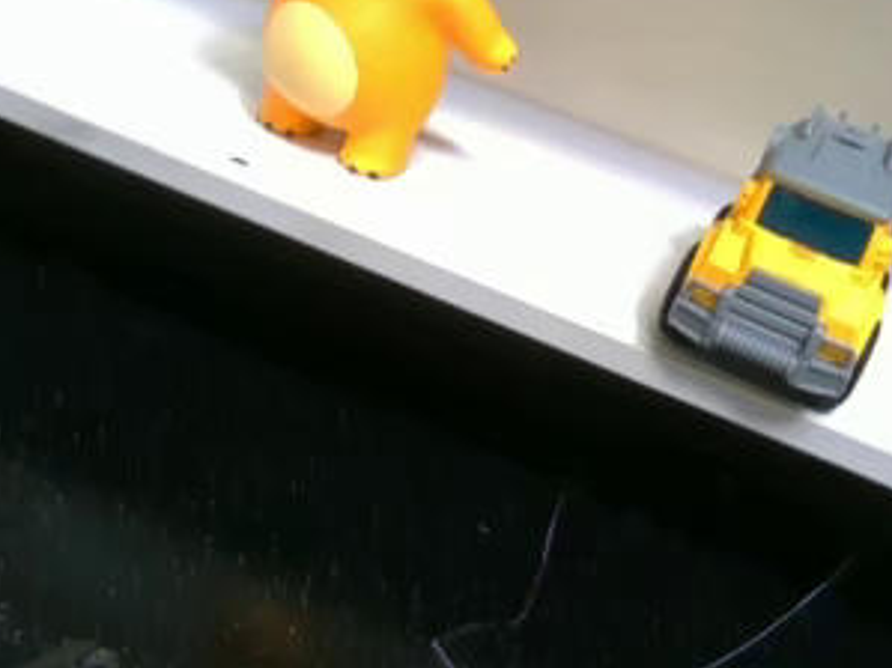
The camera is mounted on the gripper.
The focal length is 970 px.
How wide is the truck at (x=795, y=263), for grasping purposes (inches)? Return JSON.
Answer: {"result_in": 2.2}
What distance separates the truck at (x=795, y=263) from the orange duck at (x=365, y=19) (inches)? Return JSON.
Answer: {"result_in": 6.3}
